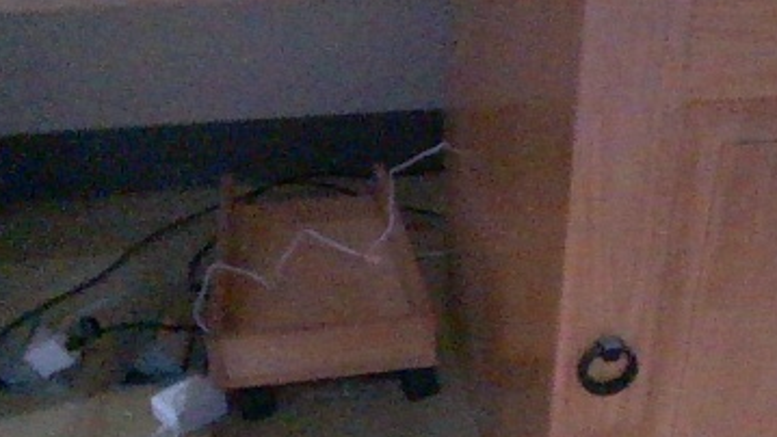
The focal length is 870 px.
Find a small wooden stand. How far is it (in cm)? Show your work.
Pixel: (356, 334)
Edges: (212, 300), (426, 285)
Size in the image = √((426 - 212)² + (300 - 285)²) = 215 px
Physical size ≈ 25.2 cm
Distance = focal length · physical size / size in the image = 870 · 25.2 / 215 = 102.0 cm
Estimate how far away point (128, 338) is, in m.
1.171
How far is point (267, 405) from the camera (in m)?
0.994
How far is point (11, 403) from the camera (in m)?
1.050
